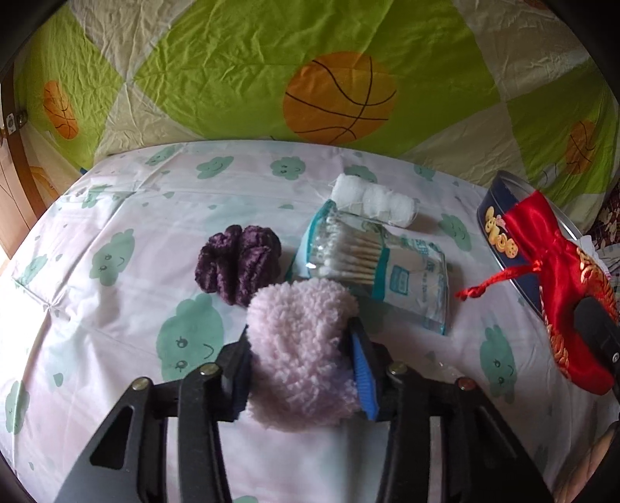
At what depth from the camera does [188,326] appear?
0.132 m

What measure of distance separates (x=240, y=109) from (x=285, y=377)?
32.7cm

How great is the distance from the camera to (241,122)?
290 millimetres

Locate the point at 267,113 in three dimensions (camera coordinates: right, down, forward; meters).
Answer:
(-0.049, -0.208, 0.276)

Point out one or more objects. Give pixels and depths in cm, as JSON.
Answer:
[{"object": "fluffy pink puff", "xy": [302, 348], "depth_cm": 9.5}, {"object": "tin", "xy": [500, 240], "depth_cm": 19.5}, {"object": "purple scrunchie", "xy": [238, 265], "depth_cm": 13.4}, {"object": "white gauze roll", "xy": [374, 199], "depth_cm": 20.2}, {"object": "basketball-print quilt", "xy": [310, 70], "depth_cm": 21.8}]

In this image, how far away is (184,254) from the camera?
0.561 feet

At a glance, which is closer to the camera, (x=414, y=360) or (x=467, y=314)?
(x=414, y=360)

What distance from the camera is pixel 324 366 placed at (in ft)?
0.298

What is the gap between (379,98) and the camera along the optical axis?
0.245m

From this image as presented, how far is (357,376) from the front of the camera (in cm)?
9.0

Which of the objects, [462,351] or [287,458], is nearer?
[287,458]

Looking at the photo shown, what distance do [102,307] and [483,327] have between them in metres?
0.298

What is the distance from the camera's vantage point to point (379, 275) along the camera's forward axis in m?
0.136

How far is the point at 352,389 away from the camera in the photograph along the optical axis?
0.298 feet

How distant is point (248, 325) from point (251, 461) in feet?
0.238

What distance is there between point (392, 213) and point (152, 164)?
1.096ft

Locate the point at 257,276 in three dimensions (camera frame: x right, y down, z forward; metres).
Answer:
(-0.025, 0.007, 0.131)

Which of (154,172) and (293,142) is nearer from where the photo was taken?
(154,172)
